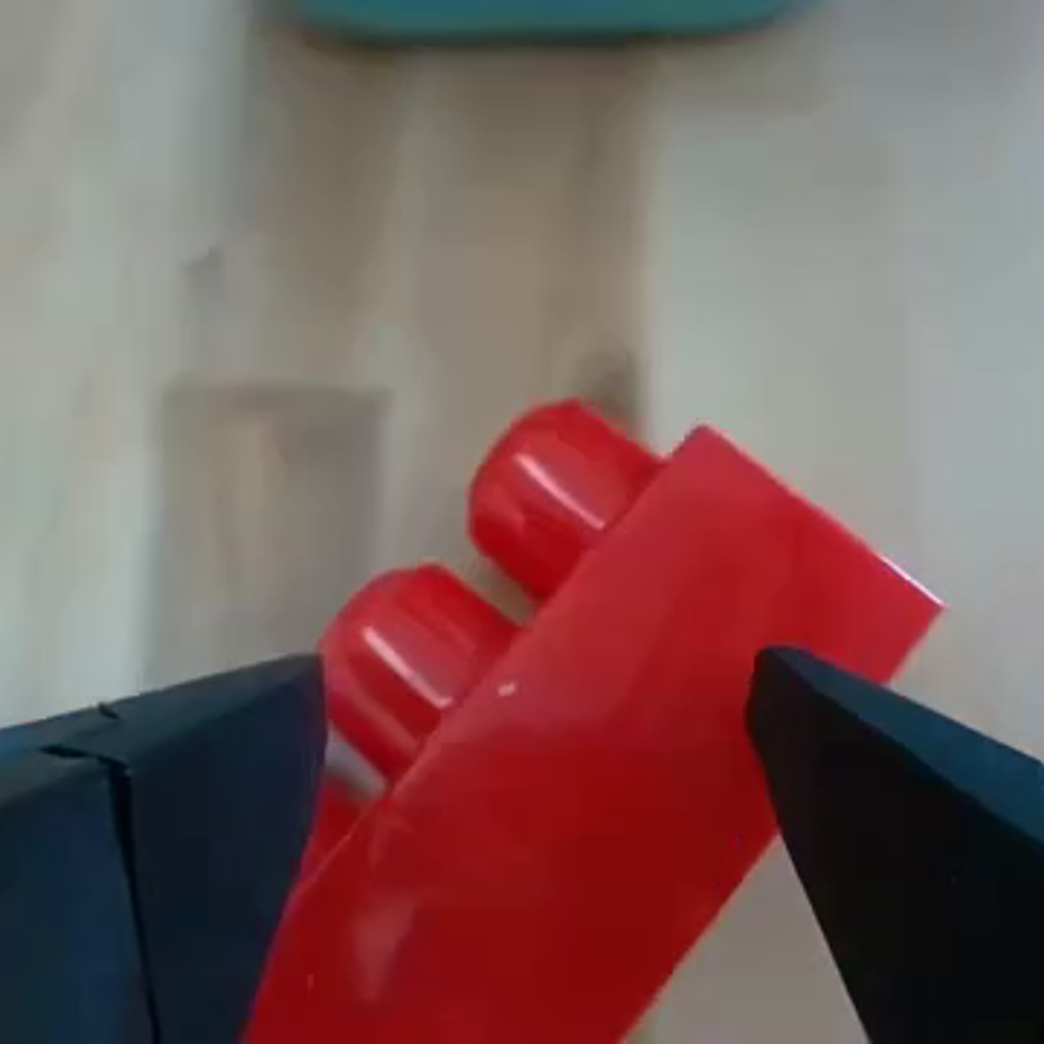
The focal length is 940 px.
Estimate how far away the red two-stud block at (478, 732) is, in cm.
11.6
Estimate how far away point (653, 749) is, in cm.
11.3
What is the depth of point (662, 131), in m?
0.175
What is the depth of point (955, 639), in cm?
14.5
